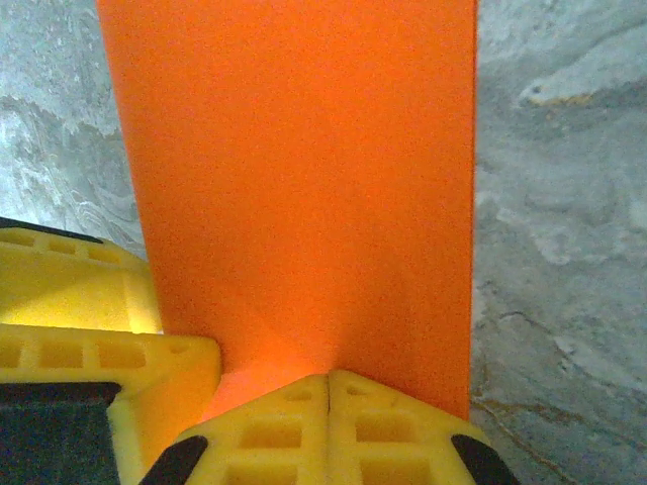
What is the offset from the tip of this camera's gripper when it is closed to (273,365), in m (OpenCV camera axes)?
(-0.015, -0.003, 0.010)

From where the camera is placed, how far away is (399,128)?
6.5cm

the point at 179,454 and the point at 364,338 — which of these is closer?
the point at 179,454

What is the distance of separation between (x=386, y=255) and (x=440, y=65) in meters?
0.033

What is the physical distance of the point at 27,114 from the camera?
215mm

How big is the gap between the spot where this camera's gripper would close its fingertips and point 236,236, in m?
0.044

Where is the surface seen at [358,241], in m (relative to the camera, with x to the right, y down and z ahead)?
(0.006, 0.000, 0.076)

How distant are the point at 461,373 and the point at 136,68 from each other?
10.2 cm

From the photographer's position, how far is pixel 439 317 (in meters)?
0.070

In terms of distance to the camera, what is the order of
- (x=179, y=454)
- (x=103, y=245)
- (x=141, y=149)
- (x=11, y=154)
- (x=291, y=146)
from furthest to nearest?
(x=11, y=154)
(x=103, y=245)
(x=141, y=149)
(x=291, y=146)
(x=179, y=454)

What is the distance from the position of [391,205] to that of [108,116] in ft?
0.409

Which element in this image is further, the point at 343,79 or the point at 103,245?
the point at 103,245

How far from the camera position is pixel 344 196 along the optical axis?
0.248 feet

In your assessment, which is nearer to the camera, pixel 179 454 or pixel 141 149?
pixel 179 454

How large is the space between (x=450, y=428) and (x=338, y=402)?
2.1 cm

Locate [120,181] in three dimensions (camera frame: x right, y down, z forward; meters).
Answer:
(-0.079, -0.024, 0.152)

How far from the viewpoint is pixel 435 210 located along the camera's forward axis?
6.5 centimetres

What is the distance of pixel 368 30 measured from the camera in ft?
0.210

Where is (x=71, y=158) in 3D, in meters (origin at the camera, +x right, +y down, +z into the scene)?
(-0.119, -0.040, 0.184)

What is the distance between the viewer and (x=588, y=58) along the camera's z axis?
4.7cm

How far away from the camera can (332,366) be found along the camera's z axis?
0.298ft

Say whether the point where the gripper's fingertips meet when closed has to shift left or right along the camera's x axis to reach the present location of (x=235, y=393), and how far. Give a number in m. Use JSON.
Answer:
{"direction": "left", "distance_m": 0.028}

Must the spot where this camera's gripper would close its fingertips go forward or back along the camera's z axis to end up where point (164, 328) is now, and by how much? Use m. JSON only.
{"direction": "forward", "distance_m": 0.033}

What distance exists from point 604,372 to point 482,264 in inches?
0.86

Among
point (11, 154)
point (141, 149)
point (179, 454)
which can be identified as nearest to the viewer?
point (179, 454)

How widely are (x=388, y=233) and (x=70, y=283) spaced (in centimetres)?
10.4

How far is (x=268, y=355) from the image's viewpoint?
10.4 cm
